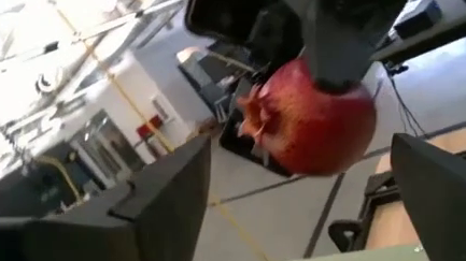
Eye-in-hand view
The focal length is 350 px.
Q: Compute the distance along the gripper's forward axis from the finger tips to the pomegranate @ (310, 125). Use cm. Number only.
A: 0.9
